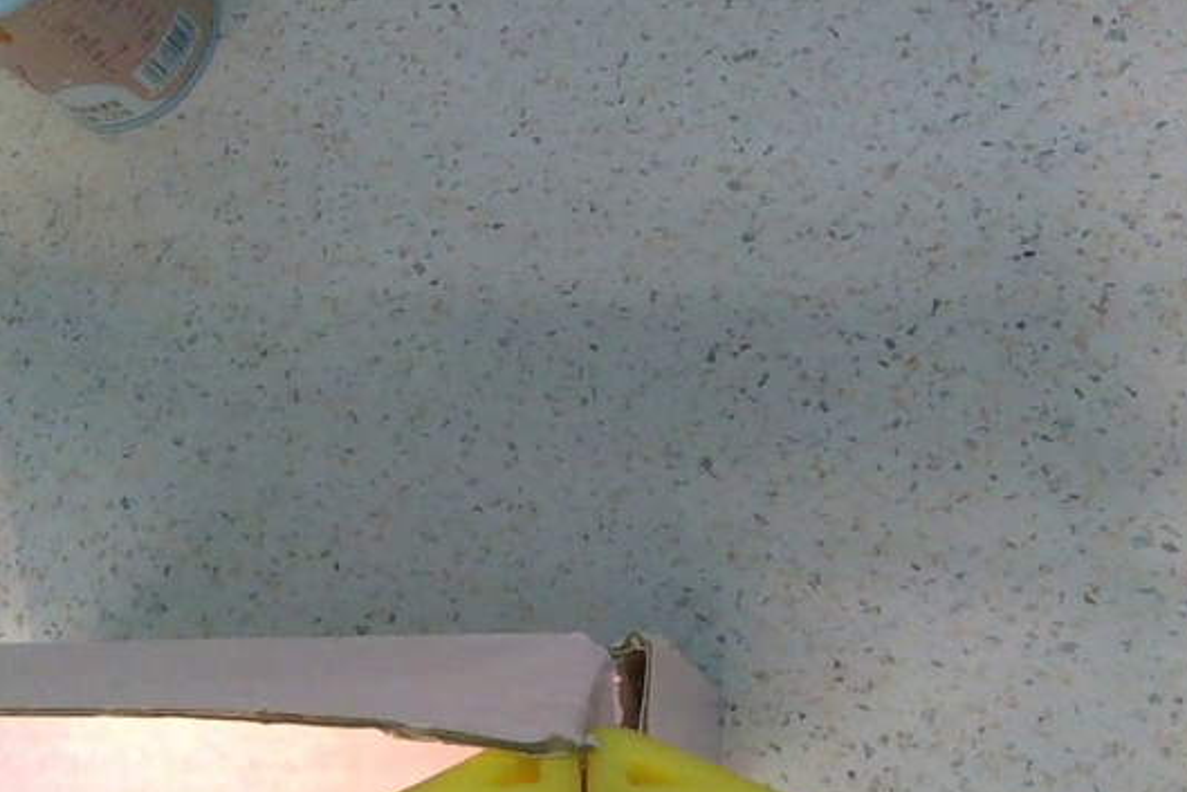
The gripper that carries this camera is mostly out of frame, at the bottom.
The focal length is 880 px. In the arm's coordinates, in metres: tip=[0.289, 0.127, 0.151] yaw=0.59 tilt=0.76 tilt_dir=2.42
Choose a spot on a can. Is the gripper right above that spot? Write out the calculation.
Can: pixel (68, 5)
Going straight down, the gripper lands at: (712, 730)
Gap right in the picture ≈ -0.186 m
Gap up in the picture ≈ 0.217 m
Picture right, in the arm's axes = (cos(yaw), sin(yaw)) = (cos(0.59), sin(0.59)) = (0.831, 0.556)
Picture up, in the arm's axes = (-sin(yaw), cos(yaw)) = (-0.556, 0.831)
Move = gap right * picture right + gap up * picture up = -0.186 * (0.831, 0.556) + 0.217 * (-0.556, 0.831) = (-0.275, 0.077) m
Target = tip + move = (0.289, 0.127) + (-0.275, 0.077) = (0.014, 0.204) m
Length of the move = sqrt((-0.275)^2 + 0.077^2) = 0.286 m
Lined up (within 0.02 m)? 0.286 >= 0.02, so no
